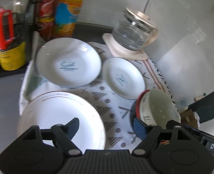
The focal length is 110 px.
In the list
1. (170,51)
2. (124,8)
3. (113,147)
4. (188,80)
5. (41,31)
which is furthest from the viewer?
(170,51)

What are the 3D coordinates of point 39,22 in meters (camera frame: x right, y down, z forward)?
(-0.232, -0.229, 0.286)

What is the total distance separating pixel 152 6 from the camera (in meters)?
0.454

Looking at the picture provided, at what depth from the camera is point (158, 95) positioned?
325 mm

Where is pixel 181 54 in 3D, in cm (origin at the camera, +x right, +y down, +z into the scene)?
(74.7, -33.3, 91.3)

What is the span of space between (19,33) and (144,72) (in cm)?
52.4

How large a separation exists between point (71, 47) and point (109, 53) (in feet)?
0.542

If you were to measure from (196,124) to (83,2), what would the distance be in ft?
5.125

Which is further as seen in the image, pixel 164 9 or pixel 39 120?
pixel 164 9

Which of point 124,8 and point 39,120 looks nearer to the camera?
point 39,120

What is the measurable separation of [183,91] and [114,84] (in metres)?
0.945

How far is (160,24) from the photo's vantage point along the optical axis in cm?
60.9

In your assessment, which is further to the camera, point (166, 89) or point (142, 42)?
point (166, 89)

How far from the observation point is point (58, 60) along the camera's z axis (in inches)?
13.51

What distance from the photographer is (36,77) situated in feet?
0.929

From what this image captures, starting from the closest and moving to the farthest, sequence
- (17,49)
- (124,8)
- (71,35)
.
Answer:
(17,49) < (71,35) < (124,8)

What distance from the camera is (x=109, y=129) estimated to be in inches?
11.98

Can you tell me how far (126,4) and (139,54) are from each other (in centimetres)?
26.6

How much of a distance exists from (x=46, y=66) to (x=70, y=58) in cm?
9.0

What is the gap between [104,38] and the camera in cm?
49.5

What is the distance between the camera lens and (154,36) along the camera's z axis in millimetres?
486

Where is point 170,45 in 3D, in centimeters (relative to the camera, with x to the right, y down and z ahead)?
(62.9, -41.7, 93.3)

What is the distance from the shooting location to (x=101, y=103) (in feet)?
1.096
